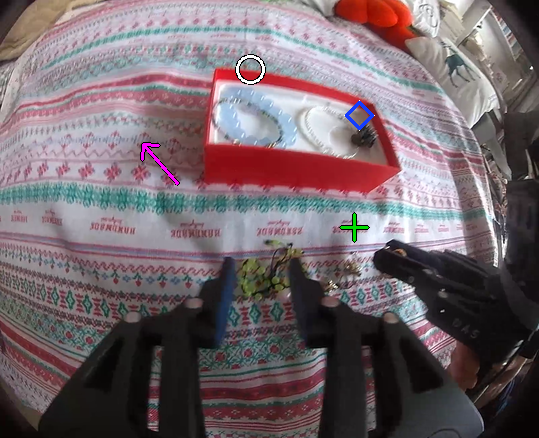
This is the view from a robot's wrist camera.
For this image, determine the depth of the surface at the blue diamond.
Approximately 19.4 cm.
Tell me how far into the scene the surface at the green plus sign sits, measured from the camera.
That's 18.6 cm.
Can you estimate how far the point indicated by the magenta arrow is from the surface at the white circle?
Estimated: 15.8 cm.
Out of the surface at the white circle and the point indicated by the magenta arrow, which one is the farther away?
The surface at the white circle is more distant.
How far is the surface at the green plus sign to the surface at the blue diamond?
12.4 cm or so.
